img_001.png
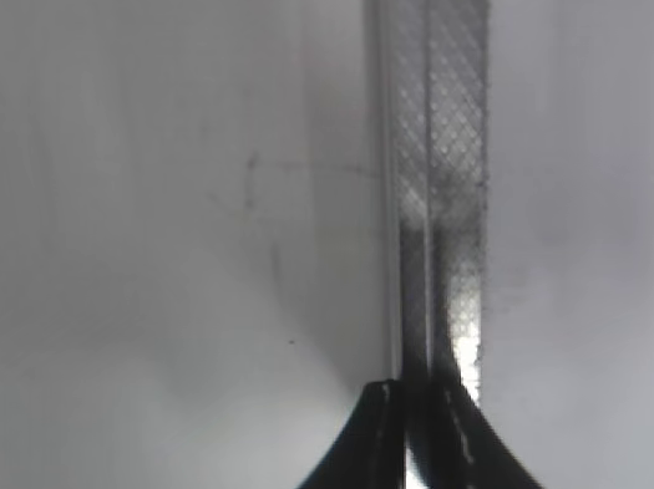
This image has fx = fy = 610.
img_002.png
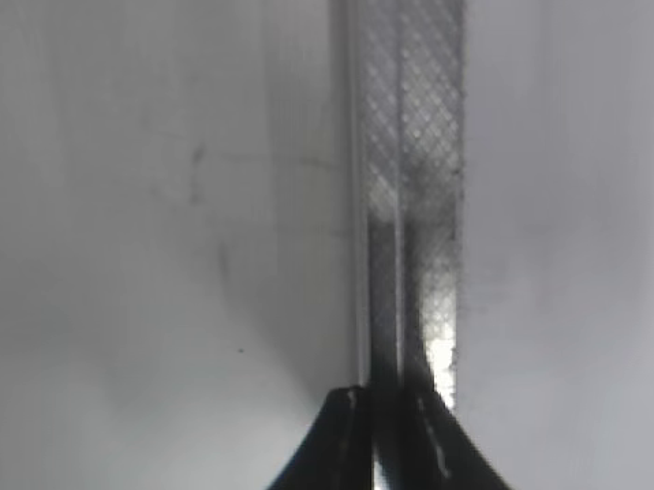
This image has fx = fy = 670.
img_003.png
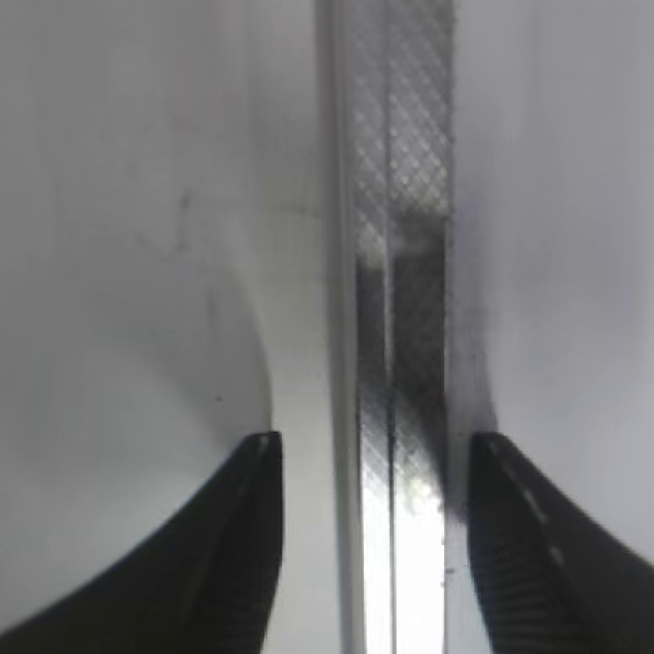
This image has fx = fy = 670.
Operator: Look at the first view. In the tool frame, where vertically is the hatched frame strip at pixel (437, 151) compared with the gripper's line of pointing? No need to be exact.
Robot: 5 centimetres up
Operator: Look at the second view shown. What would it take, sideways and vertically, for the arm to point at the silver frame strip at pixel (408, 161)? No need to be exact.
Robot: 1 centimetre right / 5 centimetres up
